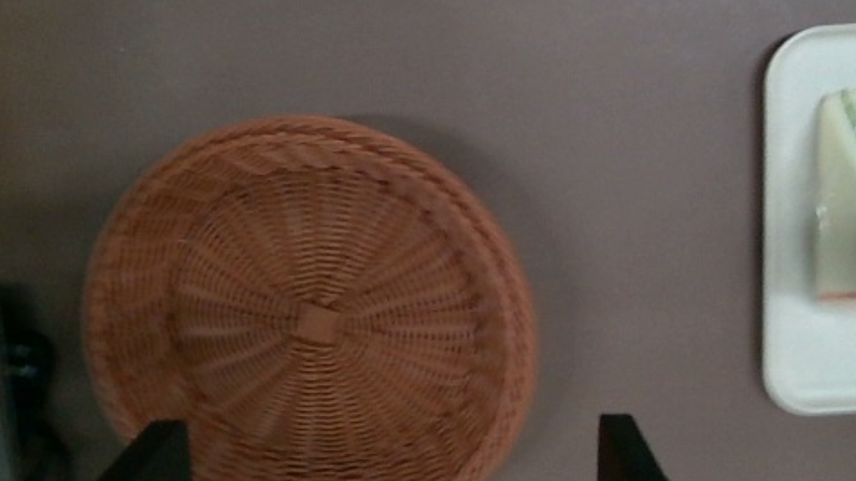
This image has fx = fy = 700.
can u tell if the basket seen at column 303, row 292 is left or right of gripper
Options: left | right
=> left
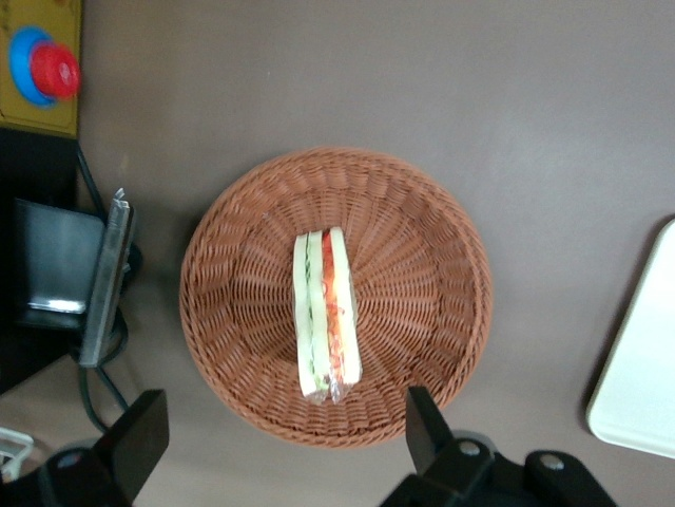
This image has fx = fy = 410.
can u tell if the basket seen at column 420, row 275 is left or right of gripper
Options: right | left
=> right
